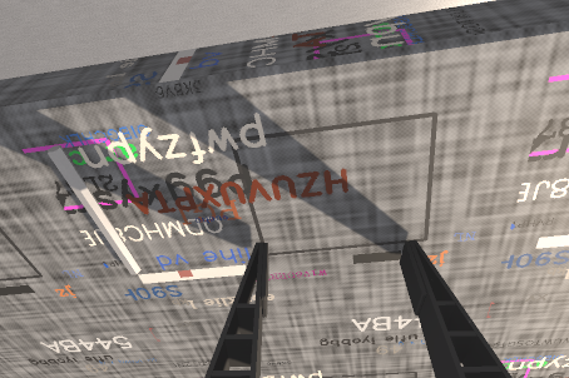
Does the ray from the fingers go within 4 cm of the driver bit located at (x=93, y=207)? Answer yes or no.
No
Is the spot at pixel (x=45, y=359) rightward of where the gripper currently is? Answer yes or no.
No
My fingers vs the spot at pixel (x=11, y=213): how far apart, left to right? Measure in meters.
Left by 0.123 m
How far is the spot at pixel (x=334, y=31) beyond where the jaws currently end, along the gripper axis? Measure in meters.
0.025 m
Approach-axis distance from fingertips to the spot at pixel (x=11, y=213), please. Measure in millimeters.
7 mm
